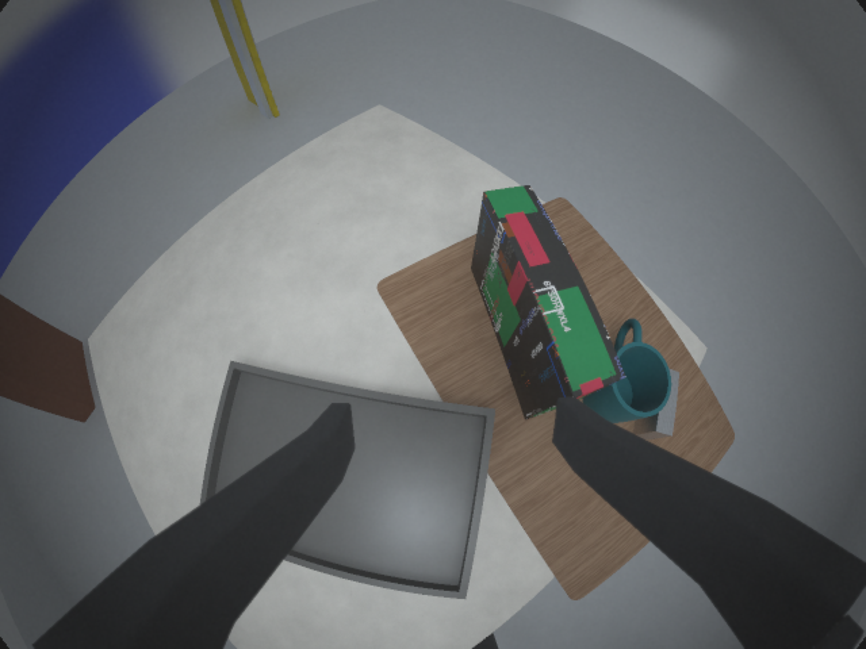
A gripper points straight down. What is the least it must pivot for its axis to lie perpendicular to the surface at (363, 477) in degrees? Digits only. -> 0
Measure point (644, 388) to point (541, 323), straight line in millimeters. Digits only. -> 175
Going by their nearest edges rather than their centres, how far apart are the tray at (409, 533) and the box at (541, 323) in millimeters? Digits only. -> 29
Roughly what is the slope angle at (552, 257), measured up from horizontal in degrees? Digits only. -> 0
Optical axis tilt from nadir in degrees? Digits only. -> 22
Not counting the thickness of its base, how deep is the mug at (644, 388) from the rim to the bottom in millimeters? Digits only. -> 65
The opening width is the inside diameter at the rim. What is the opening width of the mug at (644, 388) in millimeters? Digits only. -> 63
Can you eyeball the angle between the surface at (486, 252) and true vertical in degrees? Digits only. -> 0
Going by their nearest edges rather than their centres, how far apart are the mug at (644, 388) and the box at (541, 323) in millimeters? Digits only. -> 21
